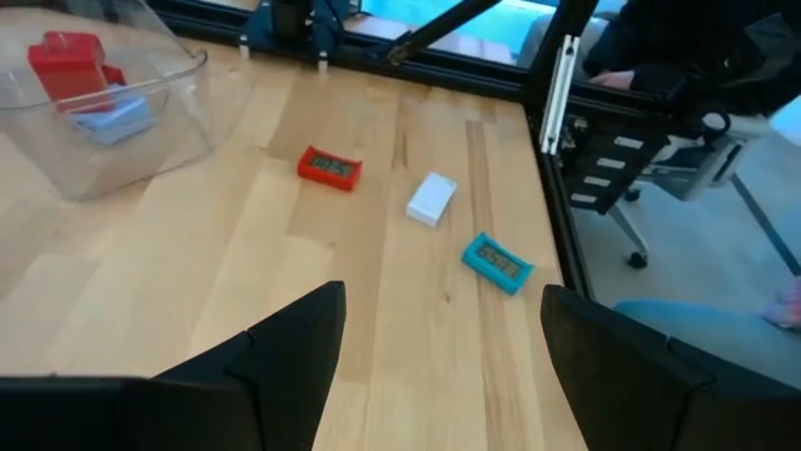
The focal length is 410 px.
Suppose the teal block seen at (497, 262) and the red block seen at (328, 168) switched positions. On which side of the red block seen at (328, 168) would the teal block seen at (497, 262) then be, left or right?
Left.
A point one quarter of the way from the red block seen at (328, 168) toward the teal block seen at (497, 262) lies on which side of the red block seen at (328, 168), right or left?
Right.
